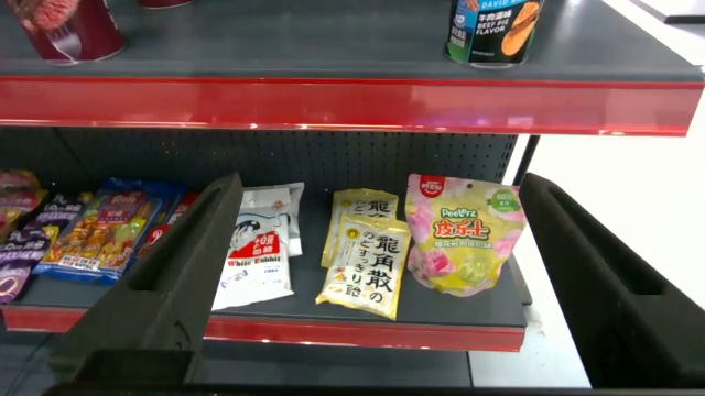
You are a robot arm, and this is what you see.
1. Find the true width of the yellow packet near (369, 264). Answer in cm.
The yellow packet near (369, 264): about 12.2 cm.
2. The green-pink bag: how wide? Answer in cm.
I'd put it at 15.3 cm.
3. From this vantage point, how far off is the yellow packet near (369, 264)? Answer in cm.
The yellow packet near (369, 264) sits about 62.4 cm away.
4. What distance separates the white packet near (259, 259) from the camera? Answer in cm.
Roughly 62.3 cm from the viewpoint.
